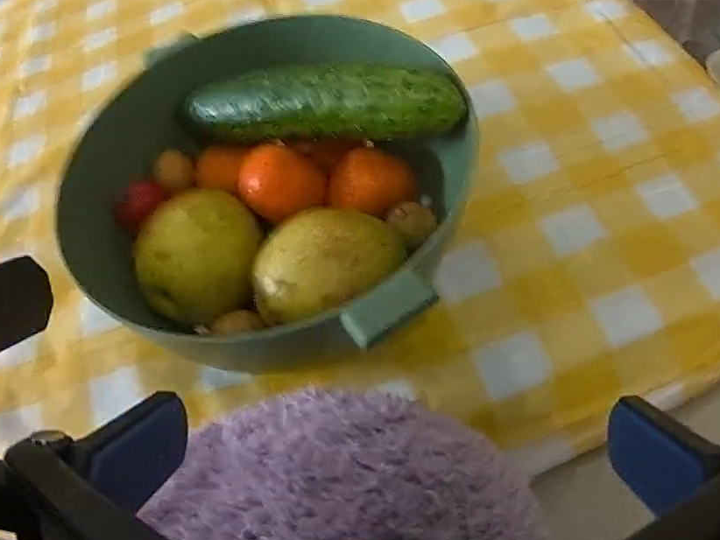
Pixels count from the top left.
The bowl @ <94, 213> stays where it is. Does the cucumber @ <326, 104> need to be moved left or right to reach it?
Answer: left
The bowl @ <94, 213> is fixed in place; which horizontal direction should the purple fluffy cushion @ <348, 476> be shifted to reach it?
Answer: left
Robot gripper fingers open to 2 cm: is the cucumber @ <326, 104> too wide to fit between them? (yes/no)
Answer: yes
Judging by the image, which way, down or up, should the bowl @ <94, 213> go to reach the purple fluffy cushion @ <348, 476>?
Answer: down
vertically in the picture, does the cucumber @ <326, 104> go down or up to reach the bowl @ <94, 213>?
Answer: down
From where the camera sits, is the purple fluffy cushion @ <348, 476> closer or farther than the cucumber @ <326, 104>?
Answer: closer
